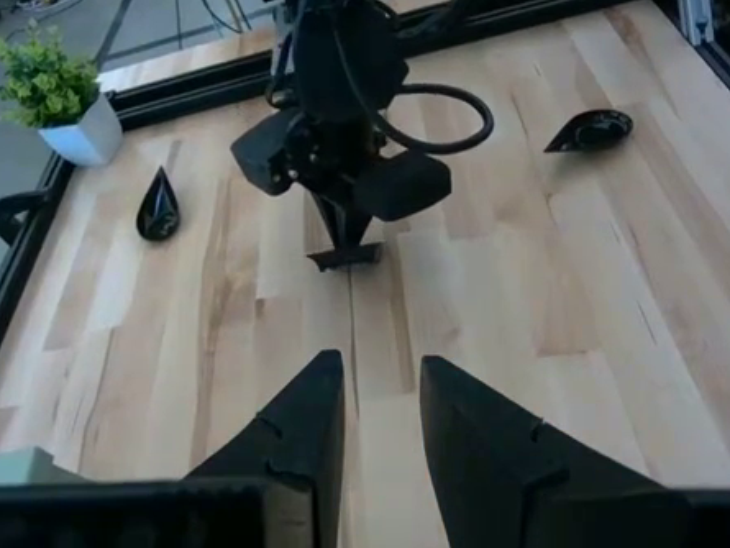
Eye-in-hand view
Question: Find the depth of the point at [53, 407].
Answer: 44.5 centimeters

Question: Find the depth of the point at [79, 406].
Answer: 44.0 centimeters

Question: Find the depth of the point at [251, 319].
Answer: 45.8 centimeters

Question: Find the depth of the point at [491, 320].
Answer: 40.7 centimeters

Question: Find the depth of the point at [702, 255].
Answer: 40.2 centimeters

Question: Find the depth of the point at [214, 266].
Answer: 50.6 centimeters

